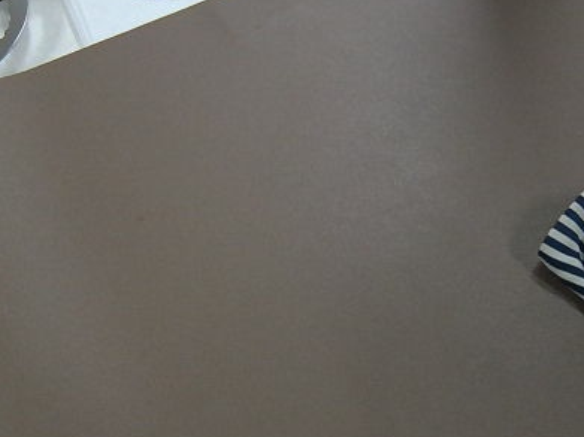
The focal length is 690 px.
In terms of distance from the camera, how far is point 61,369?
26.8 cm

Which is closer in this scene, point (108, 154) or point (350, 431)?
point (350, 431)

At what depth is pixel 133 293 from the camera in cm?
28.3

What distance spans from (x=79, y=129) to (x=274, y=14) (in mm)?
115

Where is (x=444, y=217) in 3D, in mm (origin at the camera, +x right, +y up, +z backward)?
(63, 1, -286)

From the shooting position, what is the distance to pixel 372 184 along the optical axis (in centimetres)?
30.0

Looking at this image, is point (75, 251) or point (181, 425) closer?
point (181, 425)

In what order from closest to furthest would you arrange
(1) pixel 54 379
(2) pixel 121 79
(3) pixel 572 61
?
(1) pixel 54 379 → (3) pixel 572 61 → (2) pixel 121 79

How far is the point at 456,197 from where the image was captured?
29.1 centimetres

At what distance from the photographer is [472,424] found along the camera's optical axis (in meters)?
0.24

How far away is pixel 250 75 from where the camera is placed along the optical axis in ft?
1.13

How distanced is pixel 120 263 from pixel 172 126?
7.5 centimetres

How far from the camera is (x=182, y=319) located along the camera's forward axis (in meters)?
0.27

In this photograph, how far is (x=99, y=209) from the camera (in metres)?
0.31

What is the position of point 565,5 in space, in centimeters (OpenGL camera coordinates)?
(13.9, 10.9, -34.8)

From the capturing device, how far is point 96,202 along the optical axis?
1.021 ft

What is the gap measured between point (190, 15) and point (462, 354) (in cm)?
22.9

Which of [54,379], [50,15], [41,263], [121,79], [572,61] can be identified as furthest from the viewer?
[50,15]

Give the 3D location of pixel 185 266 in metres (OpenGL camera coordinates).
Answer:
(-0.043, -0.020, -0.288)

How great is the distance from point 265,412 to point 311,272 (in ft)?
0.20

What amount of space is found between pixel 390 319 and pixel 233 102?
0.445 ft

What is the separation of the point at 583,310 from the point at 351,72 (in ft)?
0.52

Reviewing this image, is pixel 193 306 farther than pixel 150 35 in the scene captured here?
No
